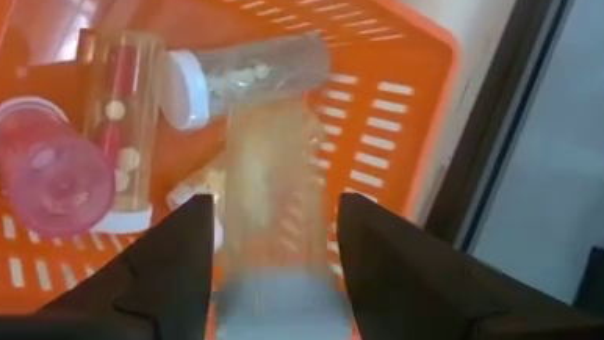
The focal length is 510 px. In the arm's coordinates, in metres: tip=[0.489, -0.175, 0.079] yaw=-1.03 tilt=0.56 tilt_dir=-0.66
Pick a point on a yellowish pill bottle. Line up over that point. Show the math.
Yellowish pill bottle: at (268, 193)
Spot straight below the gripper: (267, 205)
Error right in the picture ≈ 0.001 m
Error up in the picture ≈ 0.002 m
Picture right, in the arm's axes = (cos(yaw), sin(yaw)) = (cos(-1.03), sin(-1.03)) = (0.515, -0.857)
Picture up, in the arm's axes = (-sin(yaw), cos(yaw)) = (0.857, 0.515)
Move = error right · picture right + error up · picture up = 0.001 · (0.515, -0.857) + 0.002 · (0.857, 0.515) = (0.002, 0.000) m
Goal = tip + move = (0.489, -0.175) + (0.002, 0.000) = (0.491, -0.175) m
Distance to move = √(0.002² + 0.000²) = 0.002 m
Already lined up (within 0.02 m)? 0.002 < 0.02, so yes
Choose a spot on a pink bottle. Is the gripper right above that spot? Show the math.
Pink bottle: at (47, 173)
Spot straight below the gripper: (267, 205)
Error right in the picture ≈ -0.040 m
Error up in the picture ≈ 0.005 m
Picture right, in the arm's axes = (cos(yaw), sin(yaw)) = (cos(-1.03), sin(-1.03)) = (0.515, -0.857)
Picture up, in the arm's axes = (-sin(yaw), cos(yaw)) = (0.857, 0.515)
Move = error right · picture right + error up · picture up = -0.040 · (0.515, -0.857) + 0.005 · (0.857, 0.515) = (-0.016, 0.037) m
Goal = tip + move = (0.489, -0.175) + (-0.016, 0.037) = (0.473, -0.138) m
Distance to move = √((-0.016)² + 0.037²) = 0.040 m
Lined up (within 0.02 m)? 0.040 ≥ 0.02, so no
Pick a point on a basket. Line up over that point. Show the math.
Basket: at (384, 75)
Spot straight below the gripper: (267, 205)
Error right in the picture ≈ 0.082 m
Error up in the picture ≈ 0.022 m
Picture right, in the arm's axes = (cos(yaw), sin(yaw)) = (cos(-1.03), sin(-1.03)) = (0.515, -0.857)
Picture up, in the arm's axes = (-sin(yaw), cos(yaw)) = (0.857, 0.515)
Move = error right · picture right + error up · picture up = 0.082 · (0.515, -0.857) + 0.022 · (0.857, 0.515) = (0.061, -0.059) m
Goal = tip + move = (0.489, -0.175) + (0.061, -0.059) = (0.550, -0.234) m
Distance to move = √(0.061² + (-0.059)²) = 0.085 m
Already lined up (within 0.02 m)? 0.085 ≥ 0.02, so no
